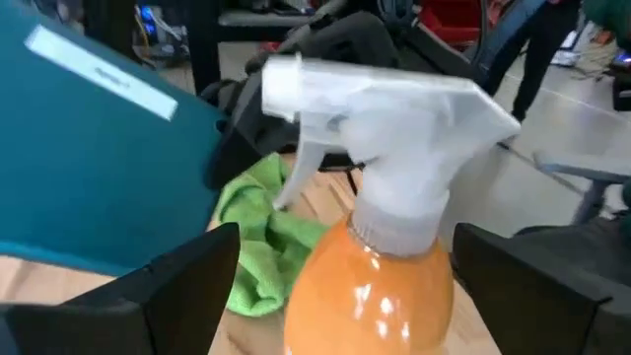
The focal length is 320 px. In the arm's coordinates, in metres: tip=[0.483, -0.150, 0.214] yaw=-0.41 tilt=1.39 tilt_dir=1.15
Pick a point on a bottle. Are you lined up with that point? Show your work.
Bottle: at (410, 121)
Where the gripper would land, going straight down: (335, 310)
Gap right in the image ≈ 0.018 m
Gap up in the image ≈ 0.017 m
Image right, in the arm's axes = (cos(yaw), sin(yaw)) = (cos(-0.41), sin(-0.41)) = (0.917, -0.399)
Image up, in the arm's axes = (-sin(yaw), cos(yaw)) = (0.399, 0.917)
Move = gap right * image right + gap up * image up = 0.018 * (0.917, -0.399) + 0.017 * (0.399, 0.917) = (0.023, 0.008) m
Target = tip + move = (0.483, -0.150) + (0.023, 0.008) = (0.506, -0.142) m
Length of the move = sqrt(0.023^2 + 0.008^2) = 0.024 m
Lined up (within 0.02 m)? 0.024 >= 0.02, so no
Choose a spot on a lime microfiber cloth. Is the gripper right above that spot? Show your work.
Lime microfiber cloth: at (279, 236)
Where the gripper would land, going straight down: (335, 310)
Gap right in the image ≈ -0.041 m
Gap up in the image ≈ 0.188 m
Image right, in the arm's axes = (cos(yaw), sin(yaw)) = (cos(-0.41), sin(-0.41)) = (0.917, -0.399)
Image up, in the arm's axes = (-sin(yaw), cos(yaw)) = (0.399, 0.917)
Move = gap right * image right + gap up * image up = -0.041 * (0.917, -0.399) + 0.188 * (0.399, 0.917) = (0.037, 0.189) m
Target = tip + move = (0.483, -0.150) + (0.037, 0.189) = (0.520, 0.039) m
Length of the move = sqrt(0.037^2 + 0.189^2) = 0.193 m
Lined up (within 0.02 m)? 0.193 >= 0.02, so no
